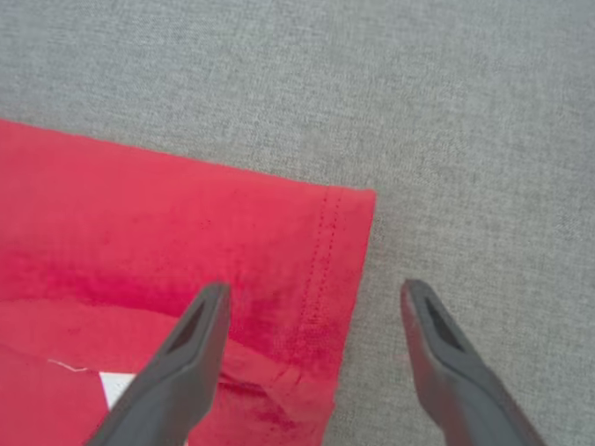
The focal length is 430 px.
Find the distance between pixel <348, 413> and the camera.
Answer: Approximately 5.9 in.
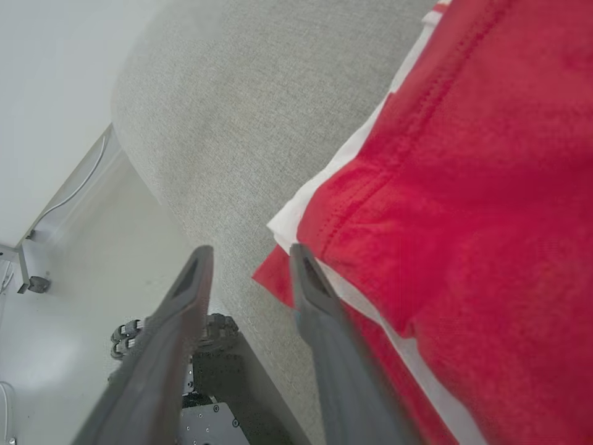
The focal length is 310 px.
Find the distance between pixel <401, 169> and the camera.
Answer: Approximately 5.0 in.
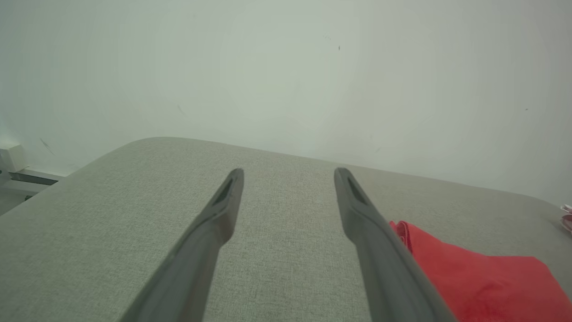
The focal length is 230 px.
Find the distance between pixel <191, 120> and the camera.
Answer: Approximately 25.4 in.
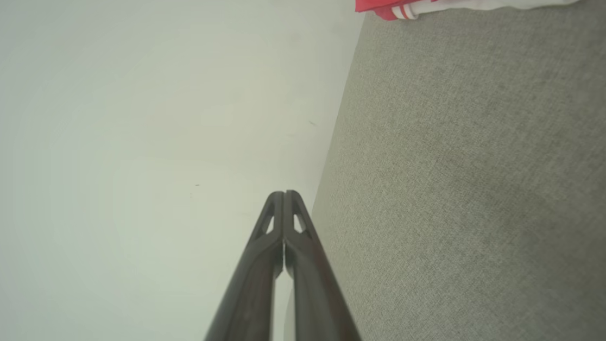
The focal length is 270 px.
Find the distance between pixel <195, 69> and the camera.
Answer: Approximately 18.3 in.
